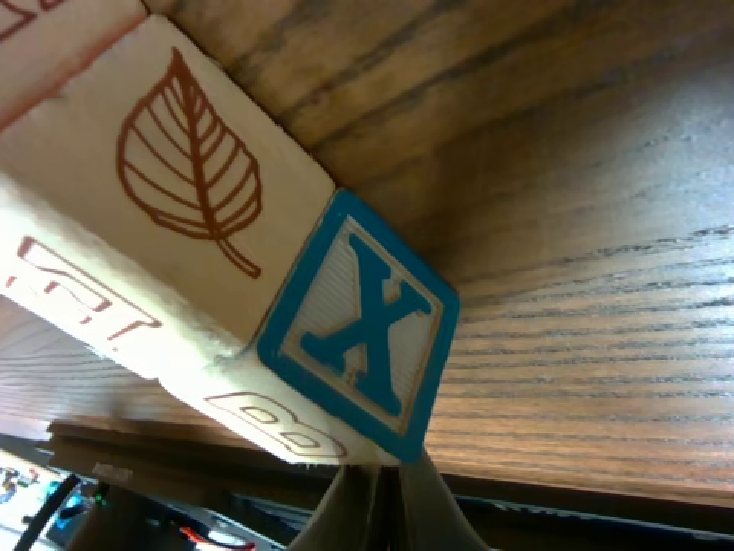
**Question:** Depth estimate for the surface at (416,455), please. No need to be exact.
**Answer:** 7 centimetres

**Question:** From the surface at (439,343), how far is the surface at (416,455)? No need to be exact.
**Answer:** 2 centimetres

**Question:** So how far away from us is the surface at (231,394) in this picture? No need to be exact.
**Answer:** 7 centimetres

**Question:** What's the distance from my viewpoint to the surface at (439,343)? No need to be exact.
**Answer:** 8 centimetres

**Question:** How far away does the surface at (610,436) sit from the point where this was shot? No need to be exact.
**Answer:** 11 centimetres

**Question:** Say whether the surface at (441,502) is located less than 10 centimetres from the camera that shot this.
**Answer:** Yes

